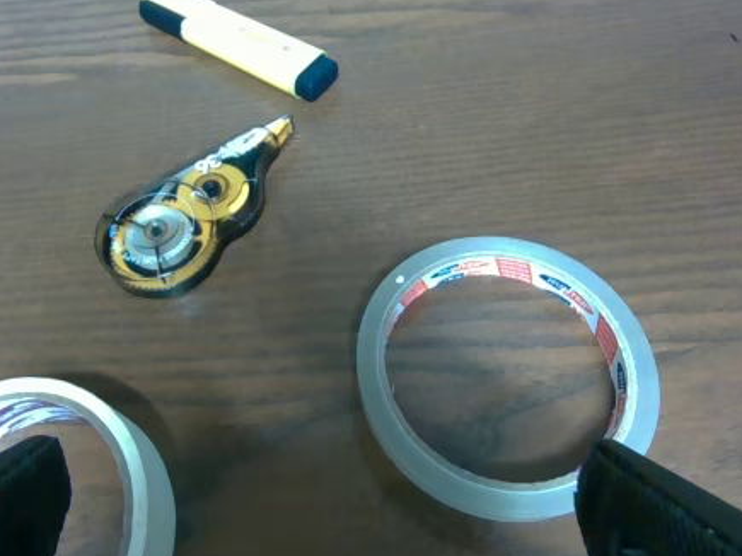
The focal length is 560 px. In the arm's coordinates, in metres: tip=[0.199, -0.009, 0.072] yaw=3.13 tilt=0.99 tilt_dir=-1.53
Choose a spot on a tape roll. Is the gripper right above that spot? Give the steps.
Tape roll: at (502, 256)
Going straight down, the gripper lands at: (334, 524)
Gap right in the image ≈ 0.062 m
Gap up in the image ≈ 0.088 m
Image right, in the arm's axes = (cos(yaw), sin(yaw)) = (cos(3.13), sin(3.13)) = (-1.000, 0.012)
Image up, in the arm's axes = (-sin(yaw), cos(yaw)) = (-0.012, -1.000)
Move = gap right * image right + gap up * image up = 0.062 * (-1.000, 0.012) + 0.088 * (-0.012, -1.000) = (-0.063, -0.087) m
Target = tip + move = (0.199, -0.009) + (-0.063, -0.087) = (0.136, -0.096) m
Length of the move = sqrt((-0.063)^2 + (-0.087)^2) = 0.107 m
Lined up (within 0.02 m)? 0.107 >= 0.02, so no
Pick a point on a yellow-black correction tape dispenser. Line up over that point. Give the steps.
Yellow-black correction tape dispenser: at (168, 229)
Going straight down, the gripper lands at: (334, 524)
Gap right in the image ≈ -0.063 m
Gap up in the image ≈ 0.103 m
Image right, in the arm's axes = (cos(yaw), sin(yaw)) = (cos(3.13), sin(3.13)) = (-1.000, 0.012)
Image up, in the arm's axes = (-sin(yaw), cos(yaw)) = (-0.012, -1.000)
Move = gap right * image right + gap up * image up = -0.063 * (-1.000, 0.012) + 0.103 * (-0.012, -1.000) = (0.062, -0.104) m
Target = tip + move = (0.199, -0.009) + (0.062, -0.104) = (0.261, -0.113) m
Length of the move = sqrt(0.062^2 + (-0.104)^2) = 0.121 m
Lined up to begin with (within 0.02 m)? 0.121 >= 0.02, so no
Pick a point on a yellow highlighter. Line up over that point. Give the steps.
Yellow highlighter: at (270, 55)
Going straight down, the gripper lands at: (334, 524)
Gap right in the image ≈ -0.028 m
Gap up in the image ≈ 0.199 m
Image right, in the arm's axes = (cos(yaw), sin(yaw)) = (cos(3.13), sin(3.13)) = (-1.000, 0.012)
Image up, in the arm's axes = (-sin(yaw), cos(yaw)) = (-0.012, -1.000)
Move = gap right * image right + gap up * image up = -0.028 * (-1.000, 0.012) + 0.199 * (-0.012, -1.000) = (0.026, -0.199) m
Target = tip + move = (0.199, -0.009) + (0.026, -0.199) = (0.225, -0.208) m
Length of the move = sqrt(0.026^2 + (-0.199)^2) = 0.201 m
Lined up to begin with (within 0.02 m)? 0.201 >= 0.02, so no
